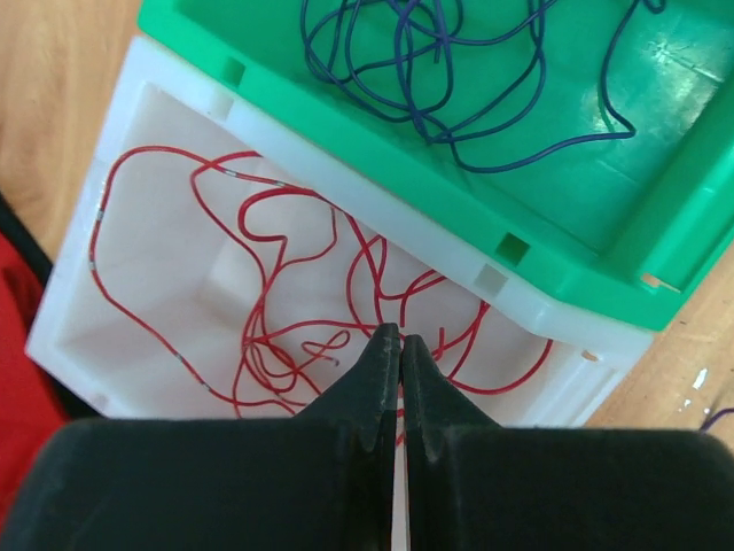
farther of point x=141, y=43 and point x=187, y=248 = Point x=187, y=248
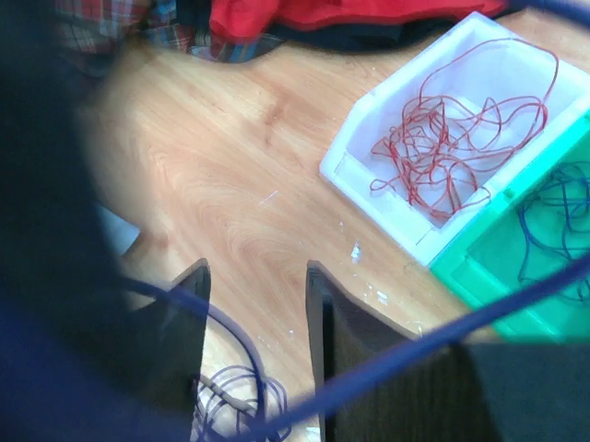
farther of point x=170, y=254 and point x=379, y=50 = Point x=379, y=50
